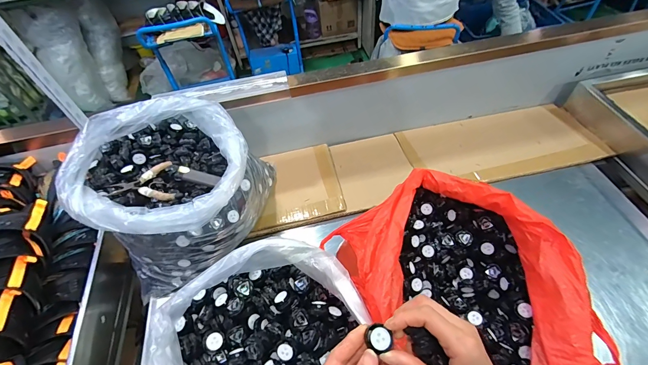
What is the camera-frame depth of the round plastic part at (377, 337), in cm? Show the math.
Opposite edges: (378, 323), (378, 355)
Physical size parallel to the image plane ≈ 3.1 cm
Apparent size = 355 − 323 = 32 px
Focal length ≈ 310 px
Depth = focal length × physical size ÷ apparent size = 310 × 3.1 ÷ 32 = 30.0 cm
